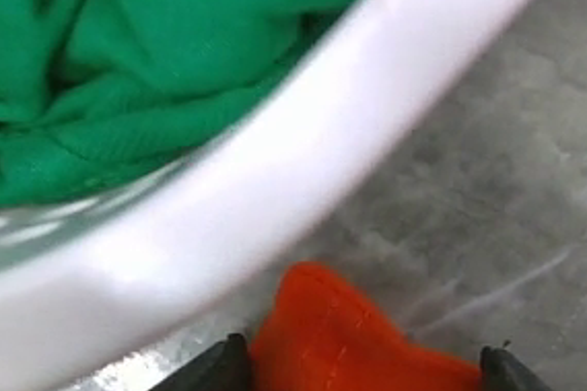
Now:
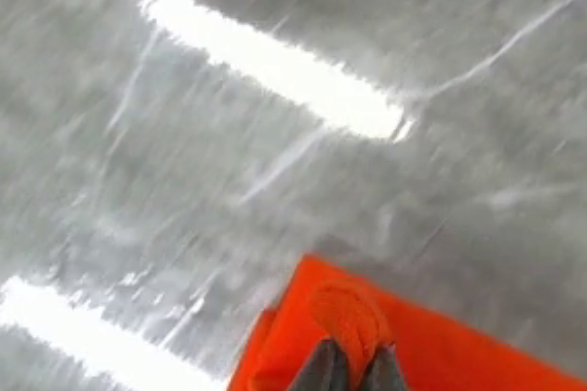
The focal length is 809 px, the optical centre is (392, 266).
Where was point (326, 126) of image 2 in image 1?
out of view
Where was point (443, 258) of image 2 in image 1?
out of view
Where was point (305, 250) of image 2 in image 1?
out of view
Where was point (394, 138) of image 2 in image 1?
out of view
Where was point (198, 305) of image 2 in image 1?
out of view
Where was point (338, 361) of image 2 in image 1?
on the gripper
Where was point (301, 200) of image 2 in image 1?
out of view
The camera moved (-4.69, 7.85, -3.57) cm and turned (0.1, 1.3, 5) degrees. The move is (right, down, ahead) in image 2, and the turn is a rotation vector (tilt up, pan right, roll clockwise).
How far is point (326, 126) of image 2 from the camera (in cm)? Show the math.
Same point in image 1: out of view, so can't triangulate
Depth: about 19.1 cm
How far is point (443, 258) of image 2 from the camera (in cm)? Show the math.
Same point in image 1: out of view, so can't triangulate
Depth: about 19.6 cm
